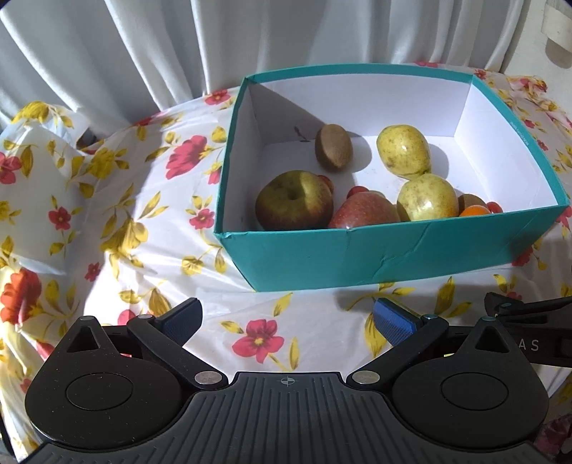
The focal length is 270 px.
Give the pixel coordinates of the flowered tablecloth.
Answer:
(143, 200)

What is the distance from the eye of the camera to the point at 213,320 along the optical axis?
23.5cm

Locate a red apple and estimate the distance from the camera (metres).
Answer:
(363, 214), 0.193 metres

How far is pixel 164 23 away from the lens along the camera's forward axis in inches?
10.98

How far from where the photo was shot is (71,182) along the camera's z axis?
0.32 m

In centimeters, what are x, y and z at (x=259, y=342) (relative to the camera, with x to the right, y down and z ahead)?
(-2.3, 9.4, 22.1)

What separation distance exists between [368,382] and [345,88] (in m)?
0.30

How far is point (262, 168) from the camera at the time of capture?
32.2 cm

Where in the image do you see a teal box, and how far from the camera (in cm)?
[358, 261], 17.9 cm

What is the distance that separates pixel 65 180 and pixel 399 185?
482mm

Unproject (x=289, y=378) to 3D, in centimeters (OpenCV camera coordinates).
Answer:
(0.1, 3.6, 6.1)

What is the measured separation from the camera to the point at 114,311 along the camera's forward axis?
0.25 metres

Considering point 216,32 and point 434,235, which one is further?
point 216,32

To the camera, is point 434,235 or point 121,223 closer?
point 434,235

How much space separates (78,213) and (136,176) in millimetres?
119

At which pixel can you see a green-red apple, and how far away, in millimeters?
(294, 205), 217 millimeters

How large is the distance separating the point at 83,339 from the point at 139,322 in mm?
24

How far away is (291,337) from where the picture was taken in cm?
21.9

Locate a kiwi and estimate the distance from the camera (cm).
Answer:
(333, 147), 27.7 cm

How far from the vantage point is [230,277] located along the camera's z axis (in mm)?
254

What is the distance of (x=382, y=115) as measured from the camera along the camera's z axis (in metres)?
0.30

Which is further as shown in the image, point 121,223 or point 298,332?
point 121,223
